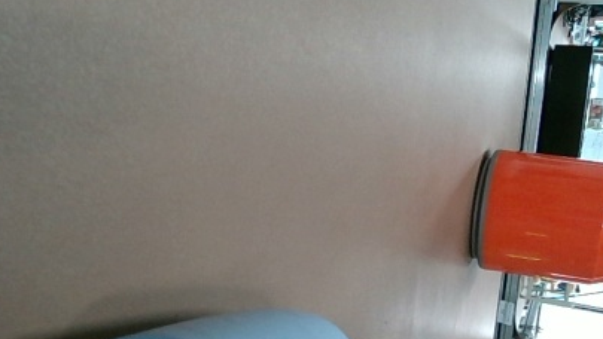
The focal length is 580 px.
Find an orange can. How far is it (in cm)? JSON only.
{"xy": [554, 217], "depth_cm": 74.3}
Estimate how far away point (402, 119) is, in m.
0.434
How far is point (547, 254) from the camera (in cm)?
76.2
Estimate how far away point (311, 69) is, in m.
0.282
